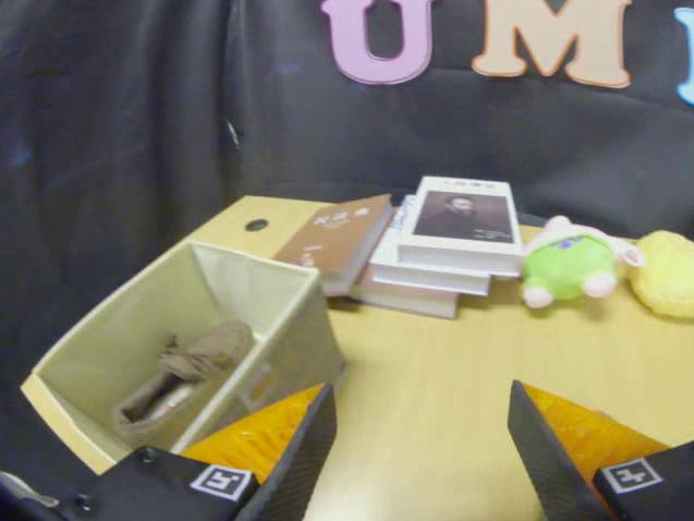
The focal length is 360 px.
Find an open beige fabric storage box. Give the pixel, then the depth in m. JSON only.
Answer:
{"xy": [288, 327], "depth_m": 0.299}

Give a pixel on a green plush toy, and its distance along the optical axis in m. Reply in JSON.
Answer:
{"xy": [570, 268], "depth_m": 0.423}

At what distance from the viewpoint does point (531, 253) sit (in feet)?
1.587

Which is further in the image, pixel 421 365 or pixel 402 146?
pixel 402 146

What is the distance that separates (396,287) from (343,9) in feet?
2.631

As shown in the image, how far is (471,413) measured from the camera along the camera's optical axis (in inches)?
14.01

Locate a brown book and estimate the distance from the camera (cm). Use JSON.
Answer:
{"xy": [337, 241], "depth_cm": 58.4}

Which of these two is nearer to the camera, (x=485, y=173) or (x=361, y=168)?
(x=485, y=173)

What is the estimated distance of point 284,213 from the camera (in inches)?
33.34

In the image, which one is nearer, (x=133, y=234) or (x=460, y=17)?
(x=460, y=17)

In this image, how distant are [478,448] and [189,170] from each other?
997 mm

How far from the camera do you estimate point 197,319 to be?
1.479 ft

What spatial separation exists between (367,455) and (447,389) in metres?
0.133

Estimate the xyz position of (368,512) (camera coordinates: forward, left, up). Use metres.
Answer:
(0.275, -0.002, -0.291)

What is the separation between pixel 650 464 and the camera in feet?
0.165

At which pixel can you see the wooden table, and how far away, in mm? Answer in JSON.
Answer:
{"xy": [484, 372], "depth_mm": 402}

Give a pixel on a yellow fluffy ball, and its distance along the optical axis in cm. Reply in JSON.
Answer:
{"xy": [677, 273], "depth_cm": 36.3}

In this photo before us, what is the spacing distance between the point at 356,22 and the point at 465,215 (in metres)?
0.654

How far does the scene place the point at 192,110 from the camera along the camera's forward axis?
85.6cm

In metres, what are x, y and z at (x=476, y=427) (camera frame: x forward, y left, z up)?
(0.340, -0.134, -0.217)

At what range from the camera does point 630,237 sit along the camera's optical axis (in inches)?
26.59

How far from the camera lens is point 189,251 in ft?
1.389
